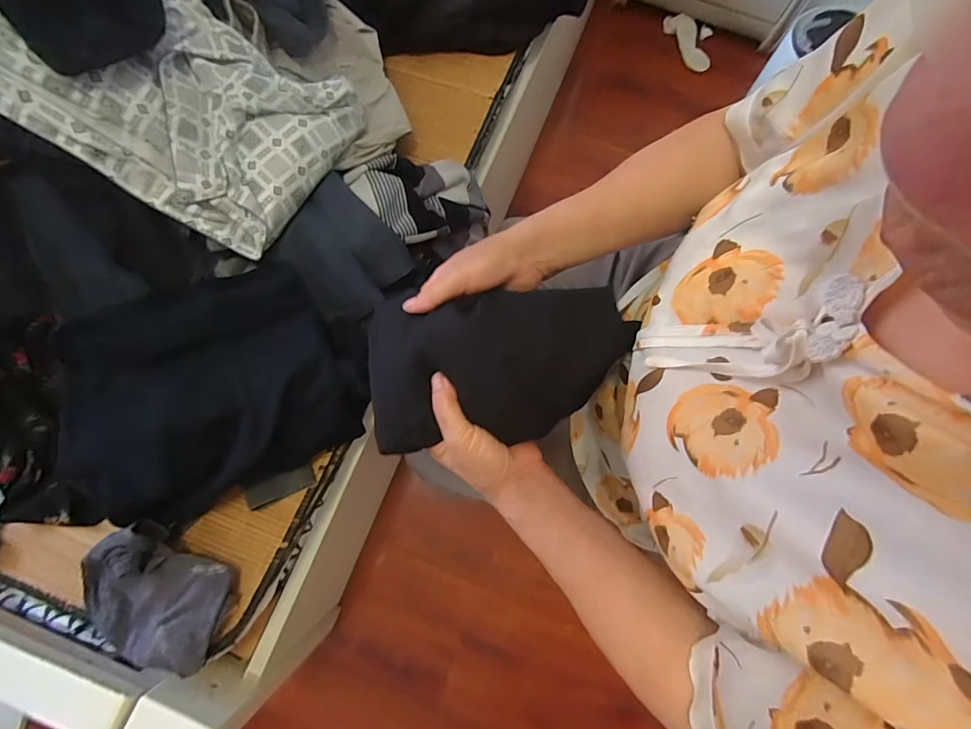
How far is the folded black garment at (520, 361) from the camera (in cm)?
38.0
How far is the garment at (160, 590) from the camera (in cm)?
53.5
